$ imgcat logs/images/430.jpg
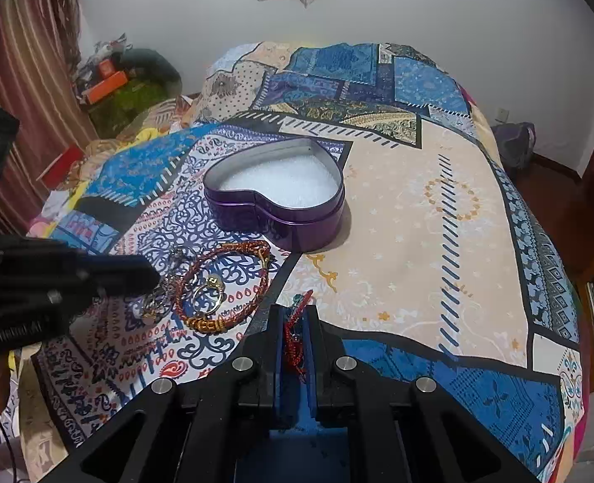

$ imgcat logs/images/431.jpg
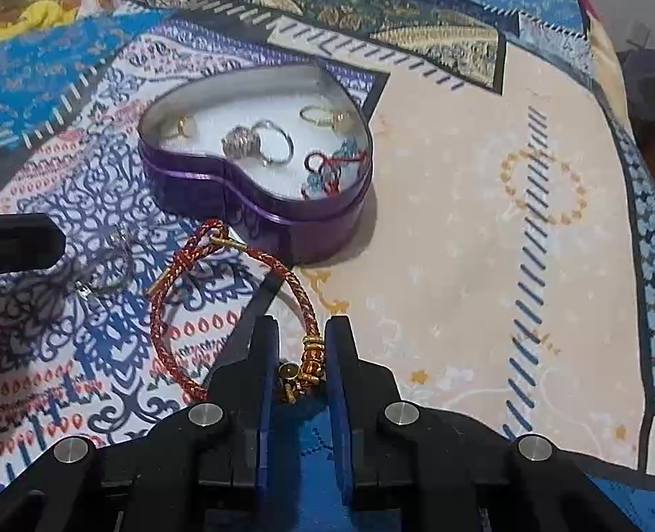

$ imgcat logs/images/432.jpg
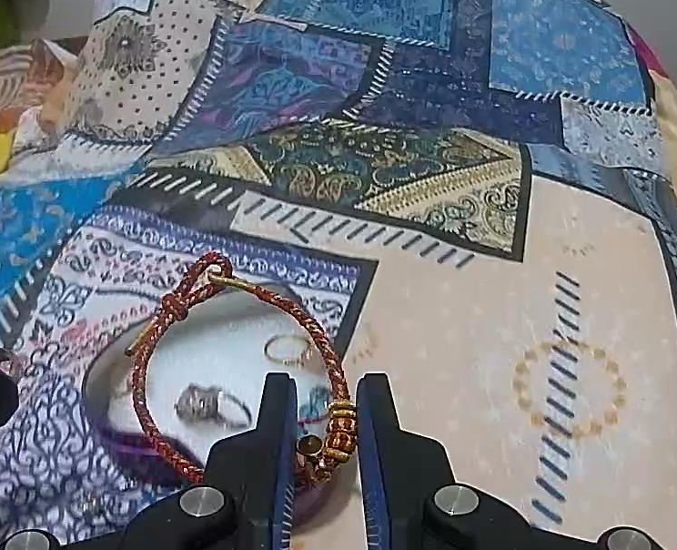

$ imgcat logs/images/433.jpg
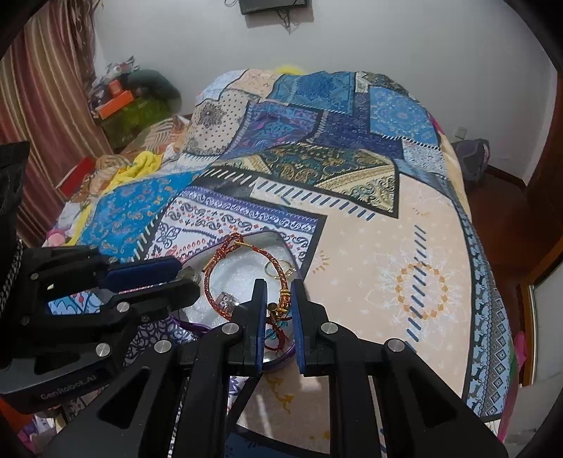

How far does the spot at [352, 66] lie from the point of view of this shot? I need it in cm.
96.3 cm.
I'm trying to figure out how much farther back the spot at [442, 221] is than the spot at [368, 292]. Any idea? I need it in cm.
That's about 3.3 cm.
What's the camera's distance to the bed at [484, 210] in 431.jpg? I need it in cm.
I'd estimate 20.3 cm.
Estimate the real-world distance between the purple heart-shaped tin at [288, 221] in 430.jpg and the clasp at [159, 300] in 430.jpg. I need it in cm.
I'd say 9.7 cm.
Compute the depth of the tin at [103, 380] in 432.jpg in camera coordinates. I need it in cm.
Approximately 20.5 cm.
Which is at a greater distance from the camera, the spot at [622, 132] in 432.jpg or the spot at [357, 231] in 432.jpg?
Probably the spot at [622, 132] in 432.jpg.
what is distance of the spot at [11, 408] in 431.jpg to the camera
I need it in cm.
Roughly 11.8 cm.
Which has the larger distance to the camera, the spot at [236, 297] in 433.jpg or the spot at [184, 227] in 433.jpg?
My answer is the spot at [184, 227] in 433.jpg.
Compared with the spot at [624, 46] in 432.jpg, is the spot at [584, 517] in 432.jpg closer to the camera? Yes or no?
yes
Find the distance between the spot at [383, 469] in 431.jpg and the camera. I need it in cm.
Close to 7.3 cm.
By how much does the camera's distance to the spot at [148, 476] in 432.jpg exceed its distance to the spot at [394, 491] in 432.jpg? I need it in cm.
It's 11.8 cm deeper.
